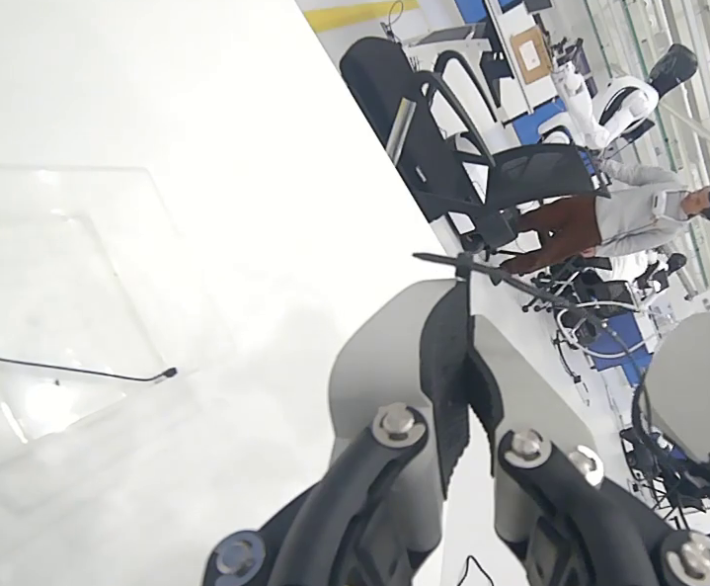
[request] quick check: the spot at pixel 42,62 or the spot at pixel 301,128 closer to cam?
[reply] The spot at pixel 42,62
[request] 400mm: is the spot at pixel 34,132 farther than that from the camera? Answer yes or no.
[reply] No
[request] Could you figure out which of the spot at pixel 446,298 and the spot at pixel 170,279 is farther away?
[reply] The spot at pixel 170,279
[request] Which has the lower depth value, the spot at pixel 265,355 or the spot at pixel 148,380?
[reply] The spot at pixel 148,380
